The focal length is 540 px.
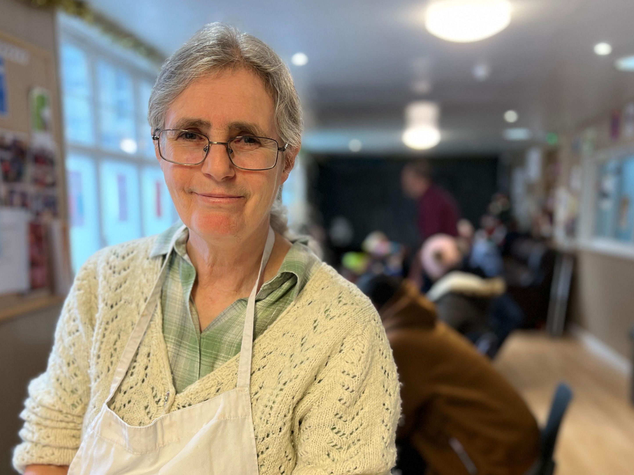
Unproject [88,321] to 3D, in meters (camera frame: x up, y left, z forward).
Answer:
(-0.15, 0.41, 0.95)

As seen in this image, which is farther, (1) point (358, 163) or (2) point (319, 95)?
(1) point (358, 163)

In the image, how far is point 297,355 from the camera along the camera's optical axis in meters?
0.86

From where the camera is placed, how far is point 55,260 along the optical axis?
2.39 m

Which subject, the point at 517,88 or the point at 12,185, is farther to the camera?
the point at 517,88

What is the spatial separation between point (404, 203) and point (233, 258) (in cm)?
1241

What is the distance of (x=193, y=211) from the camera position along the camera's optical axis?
2.82 ft

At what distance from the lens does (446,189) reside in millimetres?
12987

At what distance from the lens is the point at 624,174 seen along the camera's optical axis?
5756 millimetres

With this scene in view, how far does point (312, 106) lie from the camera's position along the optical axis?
538cm

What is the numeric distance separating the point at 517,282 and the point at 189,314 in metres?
6.34

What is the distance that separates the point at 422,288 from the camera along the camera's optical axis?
4.54m

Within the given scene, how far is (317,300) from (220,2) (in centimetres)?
195

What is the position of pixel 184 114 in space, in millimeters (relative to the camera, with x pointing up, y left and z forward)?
(192, 207, 835)

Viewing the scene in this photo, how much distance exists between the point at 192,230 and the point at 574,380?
15.5 feet

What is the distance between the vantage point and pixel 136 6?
8.12 ft

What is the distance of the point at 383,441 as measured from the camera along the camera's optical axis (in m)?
0.85

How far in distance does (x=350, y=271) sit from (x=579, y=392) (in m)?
2.25

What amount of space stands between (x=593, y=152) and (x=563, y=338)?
7.01 feet

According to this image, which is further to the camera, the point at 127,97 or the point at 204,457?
the point at 127,97

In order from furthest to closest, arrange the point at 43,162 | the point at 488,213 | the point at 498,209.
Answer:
the point at 488,213
the point at 498,209
the point at 43,162

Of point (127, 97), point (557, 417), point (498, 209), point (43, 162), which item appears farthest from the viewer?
point (498, 209)

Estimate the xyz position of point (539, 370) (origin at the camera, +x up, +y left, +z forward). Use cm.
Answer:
(-121, -202, 505)
